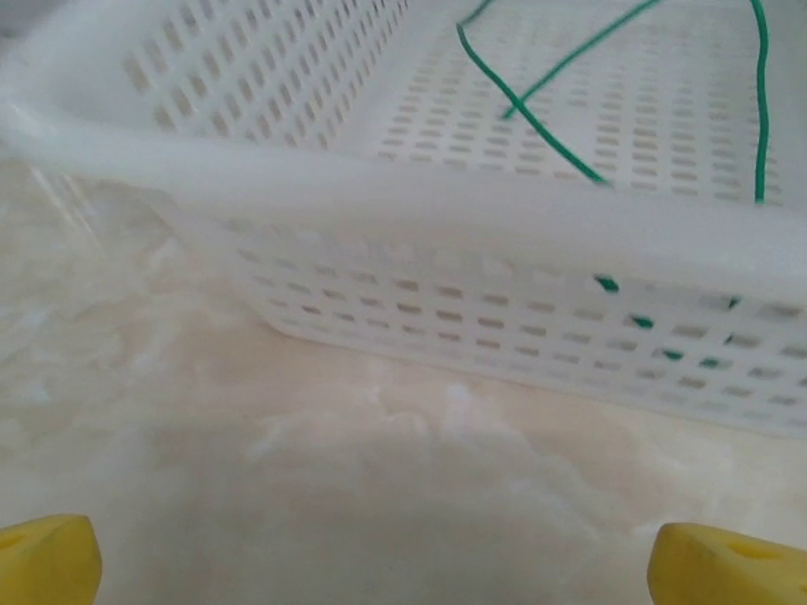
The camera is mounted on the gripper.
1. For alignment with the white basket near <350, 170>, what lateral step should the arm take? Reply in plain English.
About 0.004 meters to the left.
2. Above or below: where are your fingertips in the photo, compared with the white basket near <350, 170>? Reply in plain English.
In the photo, the fingertips are below the white basket near <350, 170>.
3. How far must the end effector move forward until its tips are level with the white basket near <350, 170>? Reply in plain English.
Around 0.022 meters forward.
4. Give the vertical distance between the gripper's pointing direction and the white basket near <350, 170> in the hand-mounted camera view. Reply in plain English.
Looks like 0.058 meters up.
